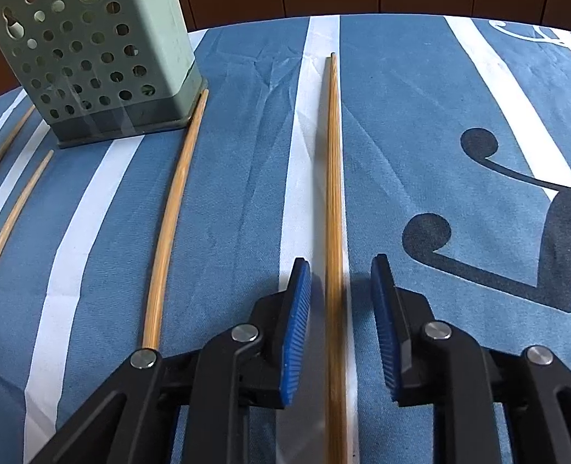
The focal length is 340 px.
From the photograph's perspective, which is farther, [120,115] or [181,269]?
[120,115]

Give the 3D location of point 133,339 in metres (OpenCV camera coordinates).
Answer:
(-0.065, 0.047, 0.130)

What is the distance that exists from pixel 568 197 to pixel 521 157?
0.114 ft

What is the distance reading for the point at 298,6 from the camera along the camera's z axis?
1.078 m

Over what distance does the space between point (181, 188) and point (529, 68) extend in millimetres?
260

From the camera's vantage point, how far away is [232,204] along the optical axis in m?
0.159

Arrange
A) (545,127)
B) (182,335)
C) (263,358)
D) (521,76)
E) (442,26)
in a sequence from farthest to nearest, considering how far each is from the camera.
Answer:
(442,26), (521,76), (545,127), (182,335), (263,358)

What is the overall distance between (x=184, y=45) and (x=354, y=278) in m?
0.173

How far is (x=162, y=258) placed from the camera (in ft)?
0.469

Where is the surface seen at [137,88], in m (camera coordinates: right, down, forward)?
(-0.092, -0.081, 0.177)

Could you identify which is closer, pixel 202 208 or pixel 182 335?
pixel 182 335

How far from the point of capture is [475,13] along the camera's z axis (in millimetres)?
1010

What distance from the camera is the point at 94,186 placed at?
18.6 cm

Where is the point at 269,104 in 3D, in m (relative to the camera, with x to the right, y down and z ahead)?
(-0.012, -0.077, 0.198)

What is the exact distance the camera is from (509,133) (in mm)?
156

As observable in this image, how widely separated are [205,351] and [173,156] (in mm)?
137

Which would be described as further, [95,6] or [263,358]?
[95,6]

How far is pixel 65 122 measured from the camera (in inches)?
7.87

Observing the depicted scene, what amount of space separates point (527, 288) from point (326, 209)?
93 mm

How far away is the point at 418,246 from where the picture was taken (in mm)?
131

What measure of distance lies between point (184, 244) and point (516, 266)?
0.473 feet

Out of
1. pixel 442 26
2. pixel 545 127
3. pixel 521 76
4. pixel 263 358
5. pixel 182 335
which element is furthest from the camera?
pixel 442 26

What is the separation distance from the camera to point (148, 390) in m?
0.068
